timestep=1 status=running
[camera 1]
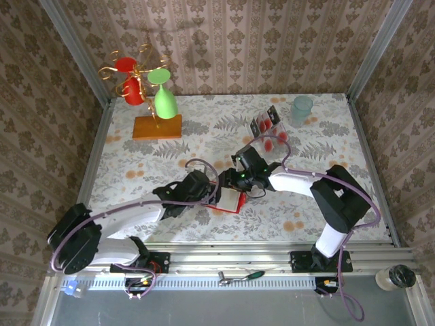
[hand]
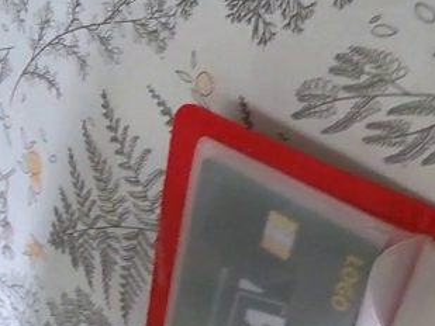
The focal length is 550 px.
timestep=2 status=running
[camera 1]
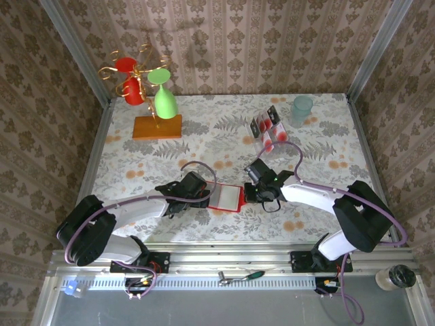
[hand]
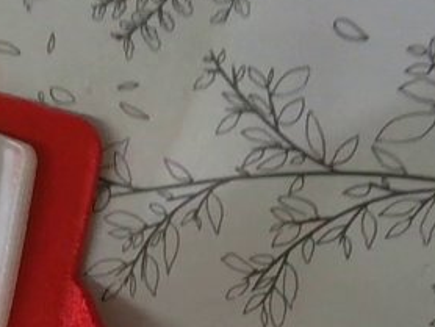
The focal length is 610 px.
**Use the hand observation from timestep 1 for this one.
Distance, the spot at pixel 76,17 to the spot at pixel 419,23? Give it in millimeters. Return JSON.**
{"answer_mm": 142}

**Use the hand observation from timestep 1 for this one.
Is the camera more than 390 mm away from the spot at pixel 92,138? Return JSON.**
{"answer": false}

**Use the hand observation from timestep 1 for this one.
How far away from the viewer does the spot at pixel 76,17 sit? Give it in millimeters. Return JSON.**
{"answer_mm": 216}

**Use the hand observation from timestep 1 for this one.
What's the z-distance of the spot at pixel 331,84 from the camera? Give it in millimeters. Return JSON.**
{"answer_mm": 134}

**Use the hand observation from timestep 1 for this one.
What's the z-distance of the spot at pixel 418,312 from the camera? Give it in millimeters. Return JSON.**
{"answer_mm": 115}

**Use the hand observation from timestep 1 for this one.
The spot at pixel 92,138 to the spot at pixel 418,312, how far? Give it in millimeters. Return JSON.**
{"answer_mm": 146}

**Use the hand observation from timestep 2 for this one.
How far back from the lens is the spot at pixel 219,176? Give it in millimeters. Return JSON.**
{"answer_mm": 108}

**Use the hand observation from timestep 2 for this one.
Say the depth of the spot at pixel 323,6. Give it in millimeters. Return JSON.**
{"answer_mm": 105}

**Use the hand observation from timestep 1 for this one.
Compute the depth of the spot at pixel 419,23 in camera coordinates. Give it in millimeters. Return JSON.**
{"answer_mm": 115}

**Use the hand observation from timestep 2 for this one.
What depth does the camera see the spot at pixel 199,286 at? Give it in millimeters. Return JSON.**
{"answer_mm": 110}

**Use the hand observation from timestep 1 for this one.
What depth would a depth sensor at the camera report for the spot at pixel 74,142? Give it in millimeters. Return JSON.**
{"answer_mm": 231}

